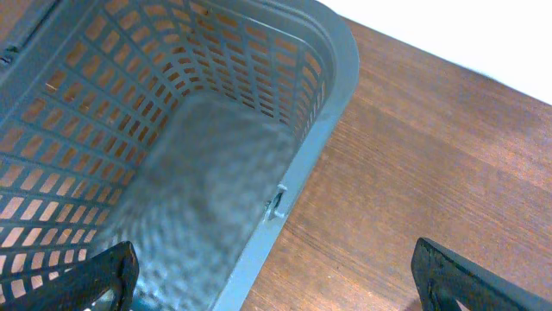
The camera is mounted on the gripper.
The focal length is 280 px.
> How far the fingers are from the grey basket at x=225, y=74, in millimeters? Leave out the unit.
367
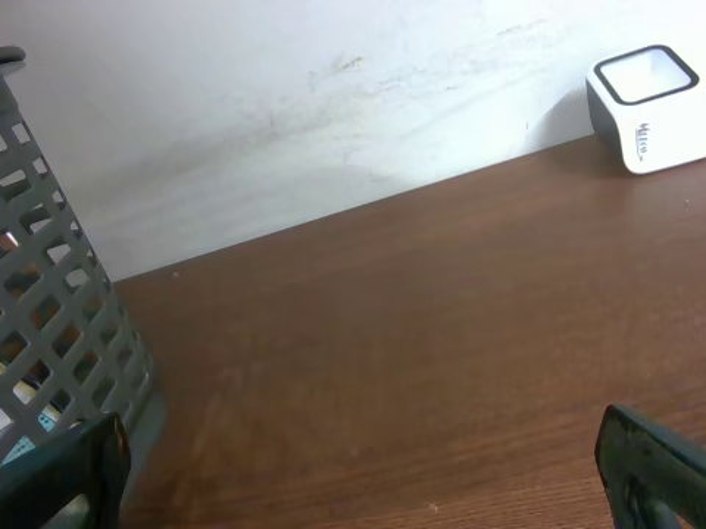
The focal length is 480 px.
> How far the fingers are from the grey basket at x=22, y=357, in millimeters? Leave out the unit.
259
